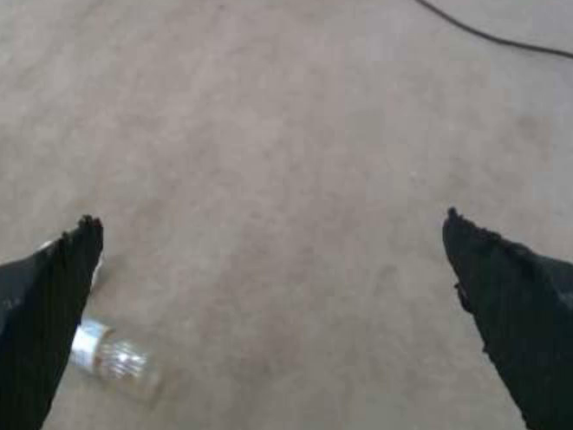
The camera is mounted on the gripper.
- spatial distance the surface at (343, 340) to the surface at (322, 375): 4.8 cm
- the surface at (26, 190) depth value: 79.2 cm
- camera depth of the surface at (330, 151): 76.2 cm
